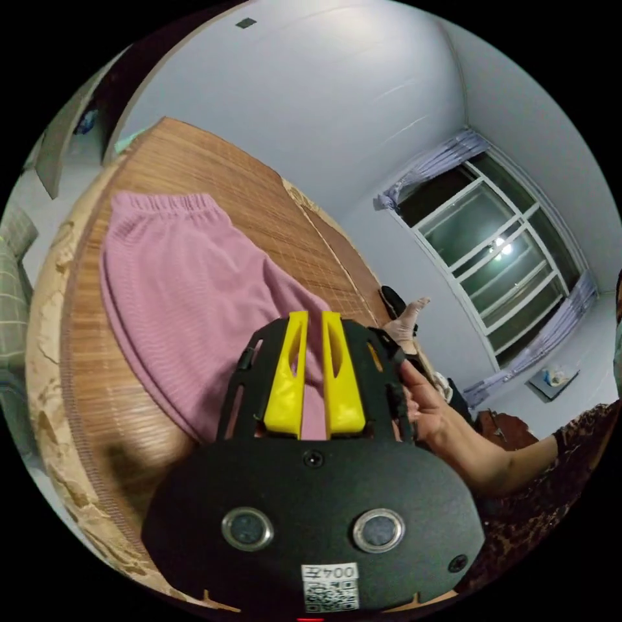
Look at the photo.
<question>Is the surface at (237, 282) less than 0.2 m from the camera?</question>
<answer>No</answer>
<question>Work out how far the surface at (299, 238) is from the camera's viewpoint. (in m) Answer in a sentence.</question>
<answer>The z-distance from the camera to the surface at (299, 238) is 0.570 m.</answer>
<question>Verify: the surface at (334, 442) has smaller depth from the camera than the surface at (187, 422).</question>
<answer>Yes</answer>
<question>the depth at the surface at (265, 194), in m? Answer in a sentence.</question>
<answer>The surface at (265, 194) has a depth from the camera of 0.591 m.</answer>
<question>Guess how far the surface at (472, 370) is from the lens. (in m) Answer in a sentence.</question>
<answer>From the viewpoint of this photo, the surface at (472, 370) is 1.550 m away.</answer>
